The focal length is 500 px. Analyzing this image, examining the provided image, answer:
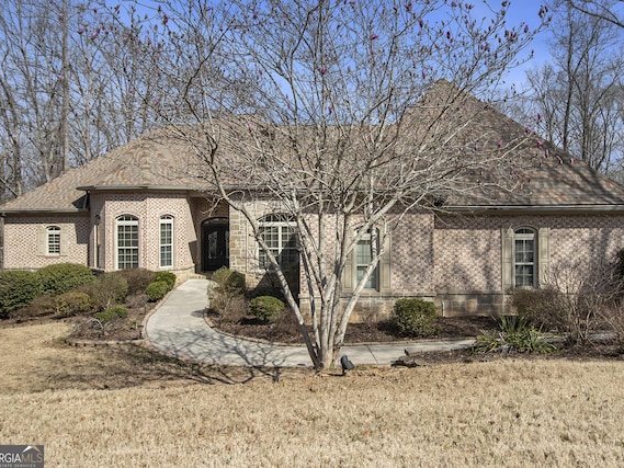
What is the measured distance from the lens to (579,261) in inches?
559

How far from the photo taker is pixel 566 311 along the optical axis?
31.5 ft

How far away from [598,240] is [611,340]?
18.2ft

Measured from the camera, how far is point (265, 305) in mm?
12967

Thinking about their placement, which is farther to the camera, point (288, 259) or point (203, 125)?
point (288, 259)

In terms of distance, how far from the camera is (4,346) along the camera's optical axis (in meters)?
12.5

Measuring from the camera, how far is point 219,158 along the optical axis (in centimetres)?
792

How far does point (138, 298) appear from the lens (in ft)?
52.8

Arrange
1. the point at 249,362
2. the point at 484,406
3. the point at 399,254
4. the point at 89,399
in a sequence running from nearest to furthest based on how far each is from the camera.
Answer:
the point at 484,406 < the point at 89,399 < the point at 249,362 < the point at 399,254

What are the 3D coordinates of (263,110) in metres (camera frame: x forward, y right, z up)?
(7.89, -0.76, 1.95)

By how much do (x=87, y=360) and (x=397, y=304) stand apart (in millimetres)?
7169

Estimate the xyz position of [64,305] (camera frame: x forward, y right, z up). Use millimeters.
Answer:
(15671, -7646, -2201)

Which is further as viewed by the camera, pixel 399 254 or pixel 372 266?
pixel 399 254

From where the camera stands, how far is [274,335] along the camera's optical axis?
12068 mm

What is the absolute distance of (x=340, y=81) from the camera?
7.71m

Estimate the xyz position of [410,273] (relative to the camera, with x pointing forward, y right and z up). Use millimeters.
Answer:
(13486, 2676, -1069)

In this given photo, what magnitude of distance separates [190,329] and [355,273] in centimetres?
460

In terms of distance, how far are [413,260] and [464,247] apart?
1.88 metres

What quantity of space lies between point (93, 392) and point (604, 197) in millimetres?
13726

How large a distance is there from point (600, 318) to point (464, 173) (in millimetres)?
3895

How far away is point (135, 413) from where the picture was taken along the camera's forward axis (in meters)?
5.91

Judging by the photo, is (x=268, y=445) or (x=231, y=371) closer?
(x=268, y=445)

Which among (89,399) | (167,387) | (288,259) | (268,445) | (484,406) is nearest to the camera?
(268,445)
